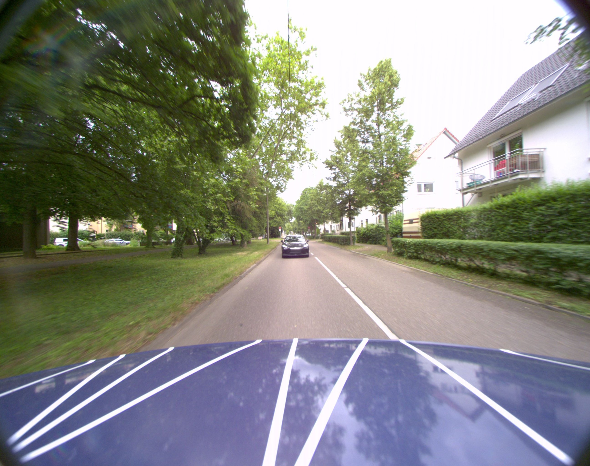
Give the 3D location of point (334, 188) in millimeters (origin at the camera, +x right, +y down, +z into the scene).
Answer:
(3644, -4440, 19779)

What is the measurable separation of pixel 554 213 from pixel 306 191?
49228 millimetres

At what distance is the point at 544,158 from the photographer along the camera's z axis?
9440 millimetres

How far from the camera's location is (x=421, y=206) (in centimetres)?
2148

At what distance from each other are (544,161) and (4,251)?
130 feet

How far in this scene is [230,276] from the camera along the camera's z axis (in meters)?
7.70

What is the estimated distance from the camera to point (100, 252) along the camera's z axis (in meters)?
18.3

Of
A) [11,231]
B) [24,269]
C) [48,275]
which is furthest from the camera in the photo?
[11,231]

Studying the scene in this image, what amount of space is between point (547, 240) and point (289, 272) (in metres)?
9.30

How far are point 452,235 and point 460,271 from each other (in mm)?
5562

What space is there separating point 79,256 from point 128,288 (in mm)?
14749

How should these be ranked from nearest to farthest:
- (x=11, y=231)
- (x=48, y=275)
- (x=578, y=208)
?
1. (x=578, y=208)
2. (x=48, y=275)
3. (x=11, y=231)

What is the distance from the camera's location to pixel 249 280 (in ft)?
25.5

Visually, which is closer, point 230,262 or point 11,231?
point 230,262

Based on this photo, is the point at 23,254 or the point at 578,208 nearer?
the point at 578,208

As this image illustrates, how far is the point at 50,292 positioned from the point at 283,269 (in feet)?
26.1

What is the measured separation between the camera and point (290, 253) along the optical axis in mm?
13085

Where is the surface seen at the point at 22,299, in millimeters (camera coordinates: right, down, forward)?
(-7940, 1859, 6008)

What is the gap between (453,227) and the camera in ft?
36.9

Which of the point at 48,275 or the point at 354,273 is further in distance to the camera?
the point at 48,275

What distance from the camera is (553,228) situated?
6.95m

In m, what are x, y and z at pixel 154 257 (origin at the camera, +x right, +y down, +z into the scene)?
(-10.45, 1.65, 15.28)

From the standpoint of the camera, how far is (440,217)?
39.5 feet
